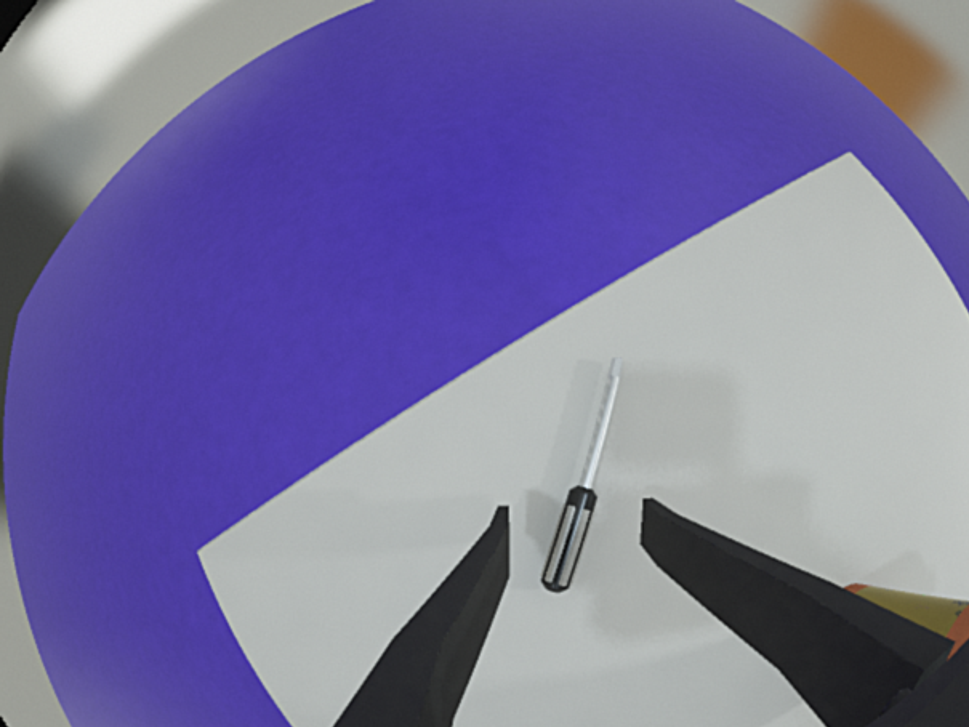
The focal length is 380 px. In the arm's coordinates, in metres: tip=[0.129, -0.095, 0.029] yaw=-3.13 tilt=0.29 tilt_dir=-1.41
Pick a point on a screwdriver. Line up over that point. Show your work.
Screwdriver: at (580, 500)
Going straight down, the gripper lands at: (571, 522)
Offset right in the picture ≈ 0.004 m
Offset up in the picture ≈ 0.010 m
Picture right, in the arm's axes = (cos(yaw), sin(yaw)) = (cos(-3.13), sin(-3.13)) = (-1.000, -0.012)
Picture up, in the arm's axes = (-sin(yaw), cos(yaw)) = (0.012, -1.000)
Move = offset right · picture right + offset up · picture up = 0.004 · (-1.000, -0.012) + 0.010 · (0.012, -1.000) = (-0.004, -0.010) m
Target = tip + move = (0.129, -0.095) + (-0.004, -0.010) = (0.125, -0.105) m
Distance to move = √((-0.004)² + (-0.010)²) = 0.011 m
Lined up already (within 0.02 m)? 0.011 < 0.02, so yes
